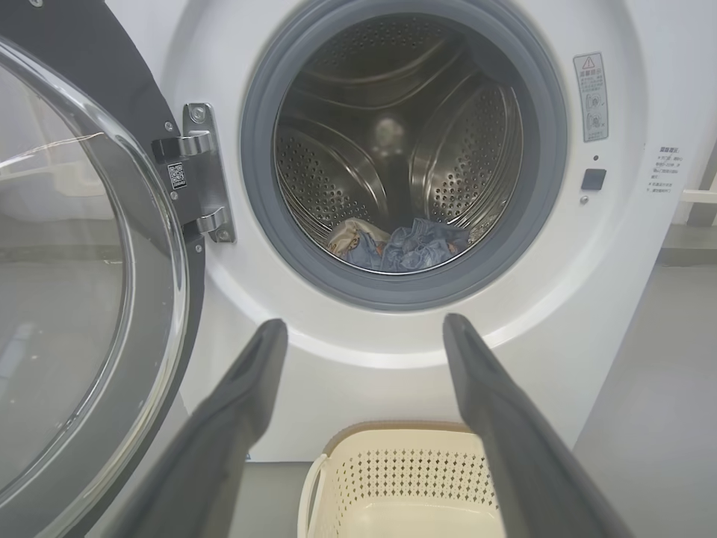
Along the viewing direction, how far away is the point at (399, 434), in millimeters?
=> ~490 mm
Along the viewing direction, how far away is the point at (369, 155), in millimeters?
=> ~722 mm
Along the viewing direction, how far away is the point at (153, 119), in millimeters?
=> ~300 mm
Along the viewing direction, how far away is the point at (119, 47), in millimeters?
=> ~263 mm
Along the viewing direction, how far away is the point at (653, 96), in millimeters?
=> ~321 mm
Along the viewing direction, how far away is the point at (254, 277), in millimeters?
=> ~439 mm
